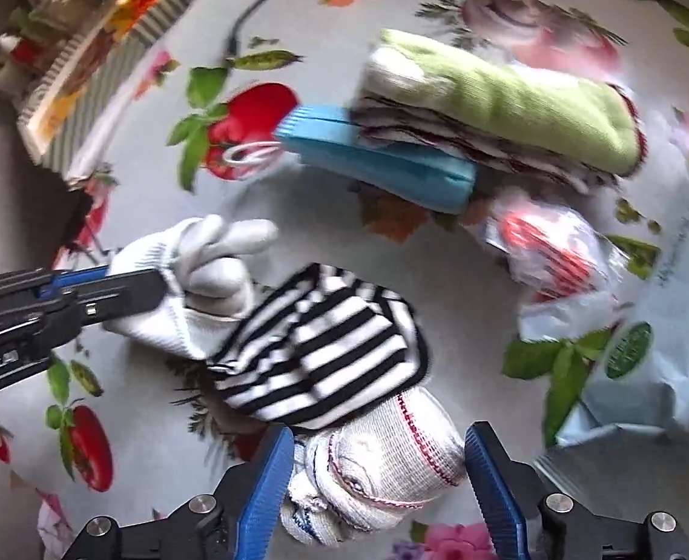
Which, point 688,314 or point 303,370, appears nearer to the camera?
point 688,314

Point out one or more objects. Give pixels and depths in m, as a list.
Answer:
- folded green towel (504,98): 0.104 m
- crumpled red-and-white plastic wrapper (552,250): 0.109 m
- blue cloth case (376,156): 0.139 m

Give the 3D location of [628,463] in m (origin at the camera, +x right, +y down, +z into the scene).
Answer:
(0.091, 0.056, 0.083)

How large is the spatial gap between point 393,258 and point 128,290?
0.388ft

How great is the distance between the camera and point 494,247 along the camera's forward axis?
0.400ft

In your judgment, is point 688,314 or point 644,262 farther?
point 644,262

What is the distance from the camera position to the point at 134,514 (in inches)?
7.60

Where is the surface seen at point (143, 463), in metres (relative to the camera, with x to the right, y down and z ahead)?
(-0.134, 0.112, 0.195)

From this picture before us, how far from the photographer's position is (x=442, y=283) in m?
0.155

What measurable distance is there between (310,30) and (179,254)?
171mm

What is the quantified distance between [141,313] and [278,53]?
7.11 inches

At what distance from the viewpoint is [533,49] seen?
16.0 cm

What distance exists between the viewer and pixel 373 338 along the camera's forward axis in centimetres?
13.3

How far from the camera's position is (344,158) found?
14.8cm

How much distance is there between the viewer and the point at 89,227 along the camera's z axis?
24.9 centimetres

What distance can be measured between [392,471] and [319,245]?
10.6cm

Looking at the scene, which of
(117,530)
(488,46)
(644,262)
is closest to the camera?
(117,530)

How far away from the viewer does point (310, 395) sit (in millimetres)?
133
